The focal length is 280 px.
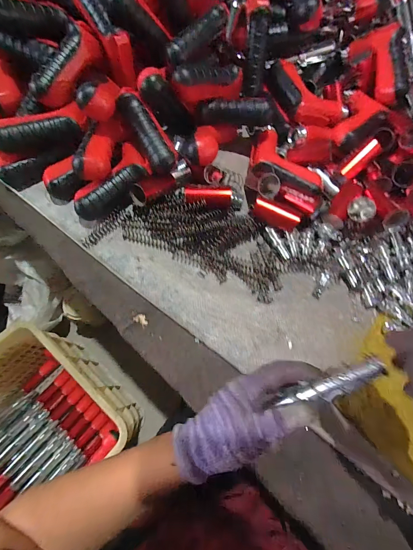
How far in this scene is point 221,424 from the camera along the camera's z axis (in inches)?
9.28

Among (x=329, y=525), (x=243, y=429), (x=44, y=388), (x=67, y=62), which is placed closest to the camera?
(x=243, y=429)

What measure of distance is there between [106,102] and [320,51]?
0.377m

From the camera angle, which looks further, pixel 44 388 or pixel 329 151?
pixel 44 388

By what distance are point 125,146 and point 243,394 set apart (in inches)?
14.39

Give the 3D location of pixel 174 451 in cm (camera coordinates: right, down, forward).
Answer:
(-2.8, 15.4, 24.4)

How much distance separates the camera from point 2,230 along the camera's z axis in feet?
2.234

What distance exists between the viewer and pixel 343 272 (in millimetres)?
380

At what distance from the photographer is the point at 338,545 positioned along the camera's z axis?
28.1 cm

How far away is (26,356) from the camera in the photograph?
0.723 meters

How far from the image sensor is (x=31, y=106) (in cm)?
39.2

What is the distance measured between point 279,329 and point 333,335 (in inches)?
2.85

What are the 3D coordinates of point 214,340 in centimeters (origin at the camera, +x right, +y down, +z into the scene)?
(1.0, 8.0, 34.2)

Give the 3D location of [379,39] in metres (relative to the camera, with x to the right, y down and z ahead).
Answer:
(0.264, -0.360, 0.426)

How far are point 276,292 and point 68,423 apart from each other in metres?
0.715

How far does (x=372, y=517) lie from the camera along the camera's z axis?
0.963 ft

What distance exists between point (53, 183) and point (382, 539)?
0.558 m

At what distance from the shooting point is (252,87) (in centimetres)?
44.2

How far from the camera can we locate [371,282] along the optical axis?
375 mm

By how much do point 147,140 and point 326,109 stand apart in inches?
10.86

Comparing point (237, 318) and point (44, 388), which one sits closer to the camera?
point (237, 318)

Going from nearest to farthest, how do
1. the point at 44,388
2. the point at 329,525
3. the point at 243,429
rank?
the point at 243,429 < the point at 329,525 < the point at 44,388

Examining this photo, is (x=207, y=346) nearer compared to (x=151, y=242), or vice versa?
(x=207, y=346)
